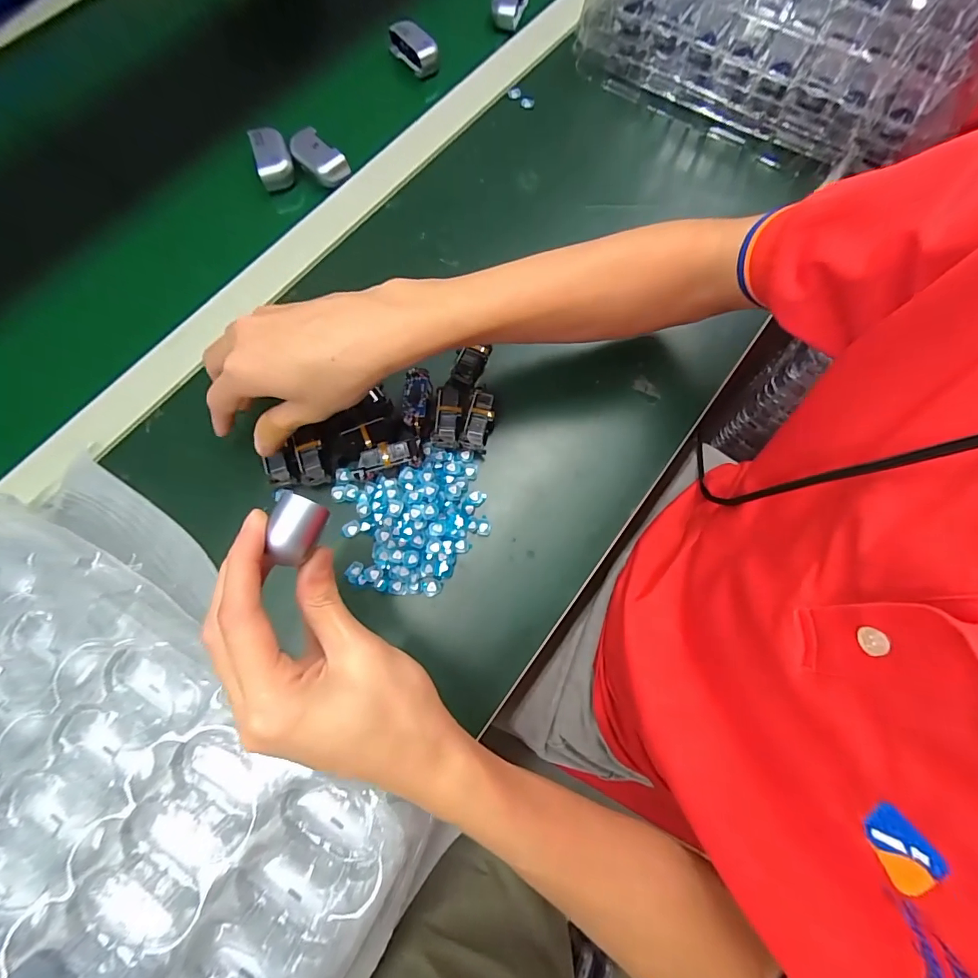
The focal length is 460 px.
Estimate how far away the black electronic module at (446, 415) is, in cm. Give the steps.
Opposite edges: (452, 386), (442, 448)
Physical size ≈ 4.9 cm
Size in the image = sqrt((452 - 442)^2 + (448 - 386)^2) = 63 px
Distance from the camera = focal length * physical size / size in the image = 460 * 4.9 / 63 = 35.8 cm
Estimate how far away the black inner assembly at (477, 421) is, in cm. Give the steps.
Opposite edges: (487, 392), (471, 451)
Physical size ≈ 4.8 cm
Size in the image = sqrt((487 - 471)^2 + (451 - 392)^2) = 61 px
Distance from the camera = focal length * physical size / size in the image = 460 * 4.8 / 61 = 36.2 cm
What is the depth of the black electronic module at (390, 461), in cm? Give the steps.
Opposite edges: (352, 468), (419, 447)
Physical size ≈ 5.3 cm
Size in the image = sqrt((419 - 352)^2 + (468 - 447)^2) = 70 px
Distance from the camera = focal length * physical size / size in the image = 460 * 5.3 / 70 = 34.8 cm
